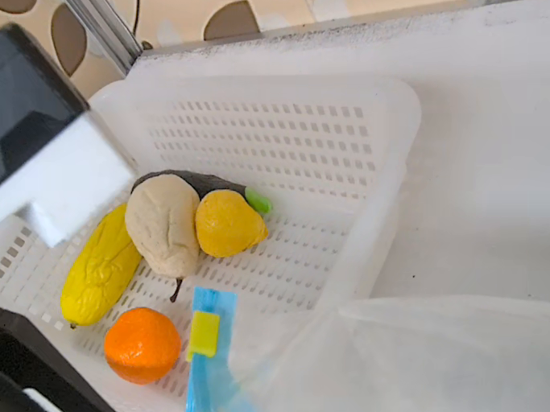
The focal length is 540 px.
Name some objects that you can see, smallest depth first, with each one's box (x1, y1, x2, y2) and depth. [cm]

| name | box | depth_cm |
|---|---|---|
| orange fruit | [104, 307, 182, 385] | 42.0 |
| yellow lemon | [195, 190, 267, 258] | 44.3 |
| beige round vegetable | [126, 174, 200, 282] | 45.0 |

